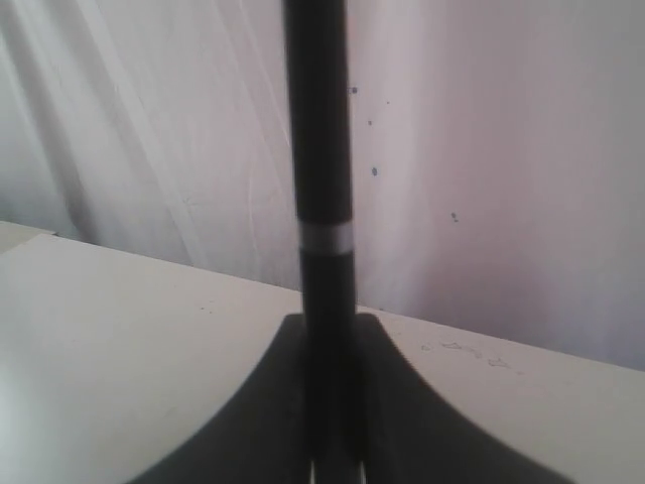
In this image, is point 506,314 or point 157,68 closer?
point 506,314

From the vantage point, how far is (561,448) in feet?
1.31

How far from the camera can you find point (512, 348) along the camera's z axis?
508 millimetres

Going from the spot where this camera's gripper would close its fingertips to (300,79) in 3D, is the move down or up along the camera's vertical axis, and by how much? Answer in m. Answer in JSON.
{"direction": "up", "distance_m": 0.056}

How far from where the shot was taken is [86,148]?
1.12 metres

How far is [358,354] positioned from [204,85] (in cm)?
72.8

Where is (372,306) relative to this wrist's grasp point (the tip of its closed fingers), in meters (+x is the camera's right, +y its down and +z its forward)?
(0.075, 0.094, 0.624)

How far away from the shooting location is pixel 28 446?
0.54 m

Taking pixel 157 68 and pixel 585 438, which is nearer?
pixel 585 438

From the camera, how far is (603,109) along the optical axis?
43.9 cm

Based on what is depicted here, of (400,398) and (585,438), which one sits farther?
(585,438)

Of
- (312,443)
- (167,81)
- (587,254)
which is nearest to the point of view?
(312,443)

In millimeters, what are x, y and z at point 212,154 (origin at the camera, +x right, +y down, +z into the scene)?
(-184, -111, 836)

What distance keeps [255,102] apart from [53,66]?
0.57m

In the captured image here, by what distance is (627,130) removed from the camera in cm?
43.6

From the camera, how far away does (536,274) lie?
1.829 ft

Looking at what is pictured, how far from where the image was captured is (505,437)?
420 mm

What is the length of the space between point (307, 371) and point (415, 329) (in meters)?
0.49

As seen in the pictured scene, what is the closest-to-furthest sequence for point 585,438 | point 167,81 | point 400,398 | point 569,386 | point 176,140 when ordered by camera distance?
point 400,398 < point 585,438 < point 569,386 < point 167,81 < point 176,140

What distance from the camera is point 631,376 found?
443mm

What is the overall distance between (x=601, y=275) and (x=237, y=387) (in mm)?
403

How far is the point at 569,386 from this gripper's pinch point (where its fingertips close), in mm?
413

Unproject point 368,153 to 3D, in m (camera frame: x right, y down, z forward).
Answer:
(0.060, -0.085, 0.628)

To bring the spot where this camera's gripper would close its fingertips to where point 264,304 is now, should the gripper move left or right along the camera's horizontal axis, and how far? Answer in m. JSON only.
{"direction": "left", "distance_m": 0.080}

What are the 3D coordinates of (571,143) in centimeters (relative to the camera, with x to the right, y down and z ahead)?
(23.5, -7.2, 46.9)

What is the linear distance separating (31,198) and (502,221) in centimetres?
142.2

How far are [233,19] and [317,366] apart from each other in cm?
64.8
